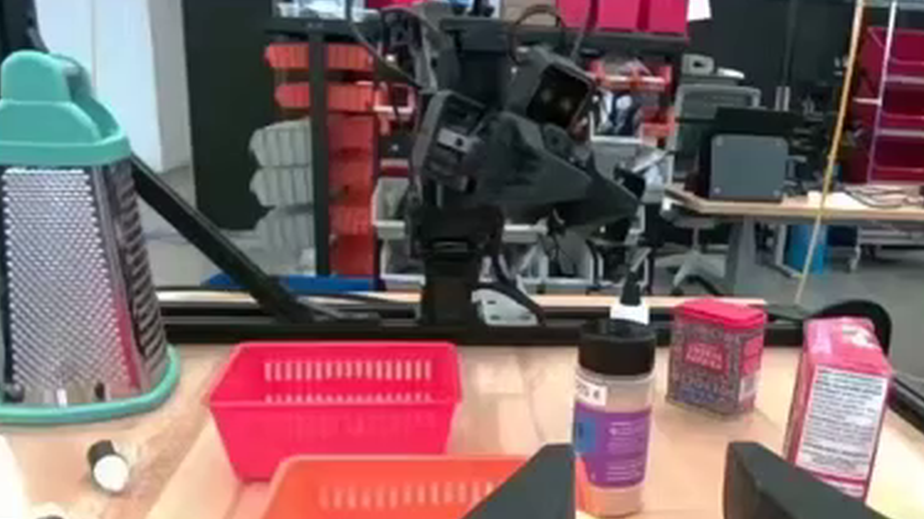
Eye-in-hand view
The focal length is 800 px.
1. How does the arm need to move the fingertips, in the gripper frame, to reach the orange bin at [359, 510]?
left: 119 mm, down: 170 mm, forward: 257 mm
